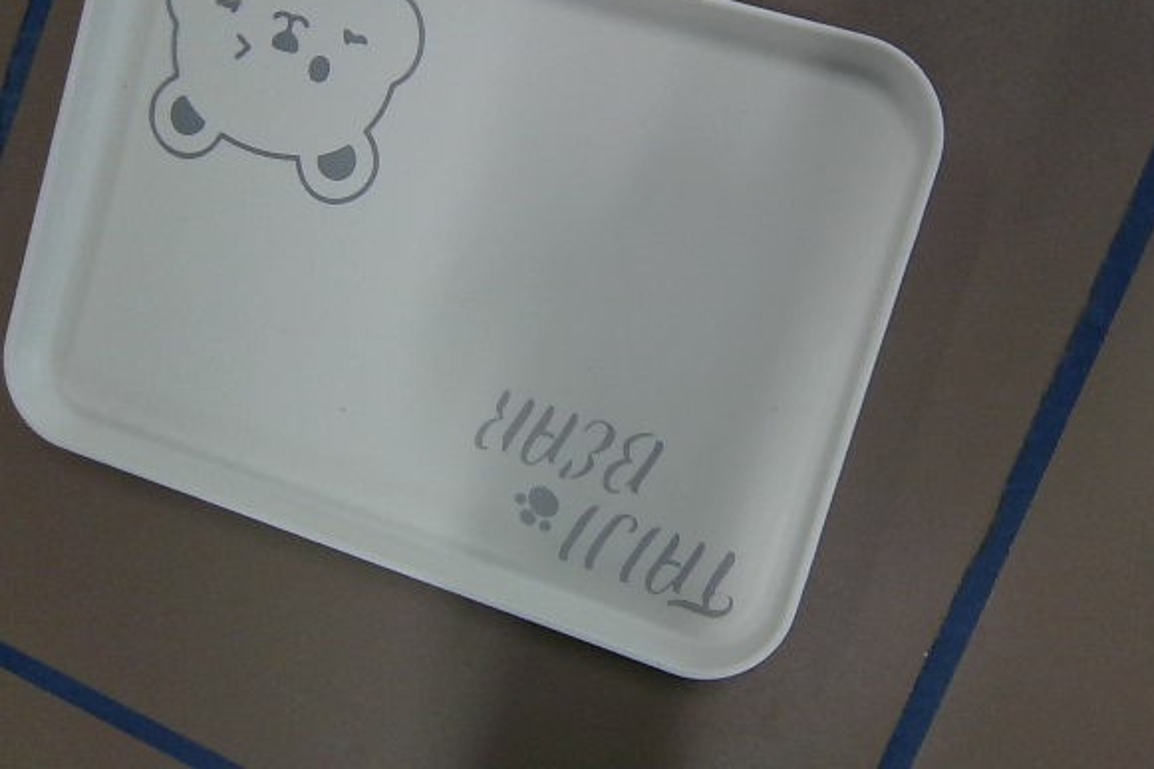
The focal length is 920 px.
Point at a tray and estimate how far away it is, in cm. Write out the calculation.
Position in the image: (461, 257)
Edge pixels: (55, 128), (864, 384)
Size in pixels = sqrt((864 - 55)**2 + (384 - 128)**2) = 849 px
Real size ~ 30.7 cm
Depth = focal length * real size / size in pixels = 920 * 30.7 / 849 = 33.3 cm
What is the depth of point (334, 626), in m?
0.342
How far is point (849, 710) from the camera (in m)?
0.314
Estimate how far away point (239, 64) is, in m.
0.338
